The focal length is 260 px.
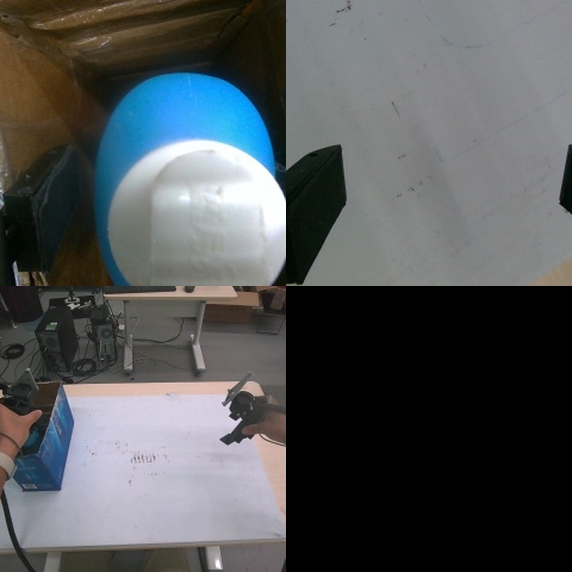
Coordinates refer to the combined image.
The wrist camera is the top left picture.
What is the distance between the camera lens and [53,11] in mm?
94

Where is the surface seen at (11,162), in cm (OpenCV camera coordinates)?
(-4.1, 0.6, 7.8)

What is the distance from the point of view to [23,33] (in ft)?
0.313

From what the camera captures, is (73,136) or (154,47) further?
(154,47)

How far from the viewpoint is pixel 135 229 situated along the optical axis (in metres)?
0.059

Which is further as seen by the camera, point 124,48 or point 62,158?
point 124,48

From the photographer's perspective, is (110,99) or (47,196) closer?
(47,196)

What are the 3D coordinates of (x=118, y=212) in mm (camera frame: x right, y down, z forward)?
(-6, 16, 60)

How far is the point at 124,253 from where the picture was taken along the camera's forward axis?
0.060 m

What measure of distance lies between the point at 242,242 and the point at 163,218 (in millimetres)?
17

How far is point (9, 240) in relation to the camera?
6.1 centimetres

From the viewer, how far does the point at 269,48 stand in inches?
4.12

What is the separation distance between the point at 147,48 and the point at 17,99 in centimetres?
8.6

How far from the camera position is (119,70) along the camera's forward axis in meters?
0.189

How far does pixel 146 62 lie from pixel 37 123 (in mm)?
101

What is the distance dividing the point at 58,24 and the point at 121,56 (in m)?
0.057

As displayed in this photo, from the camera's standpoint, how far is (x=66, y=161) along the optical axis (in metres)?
0.087
